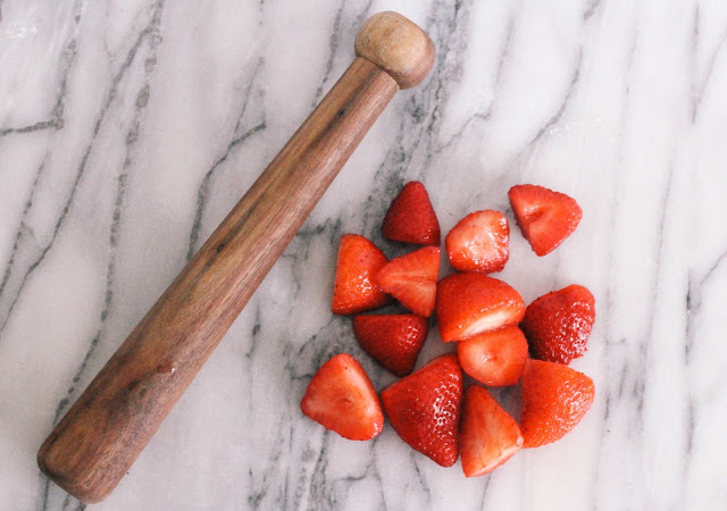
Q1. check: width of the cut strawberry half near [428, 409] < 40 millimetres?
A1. Yep.

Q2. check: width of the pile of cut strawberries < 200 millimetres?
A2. Yep.

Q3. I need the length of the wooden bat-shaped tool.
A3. 206 millimetres.

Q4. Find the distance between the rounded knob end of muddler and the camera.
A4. 410 millimetres.

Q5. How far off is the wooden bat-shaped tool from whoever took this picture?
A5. Close to 382 millimetres.

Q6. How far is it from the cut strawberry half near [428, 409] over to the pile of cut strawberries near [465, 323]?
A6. Roughly 36 millimetres.

